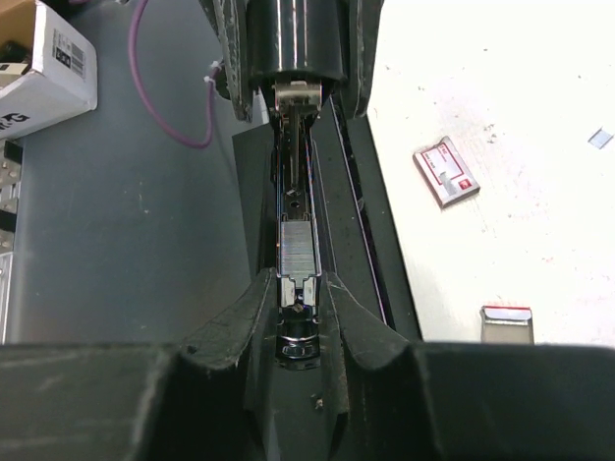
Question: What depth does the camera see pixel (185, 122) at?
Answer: 0.534 m

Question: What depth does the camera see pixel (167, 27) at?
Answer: 0.601 m

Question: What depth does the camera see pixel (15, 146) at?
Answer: 0.615 m

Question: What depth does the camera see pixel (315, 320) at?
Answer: 0.122 m

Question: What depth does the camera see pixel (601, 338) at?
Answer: 0.319 m

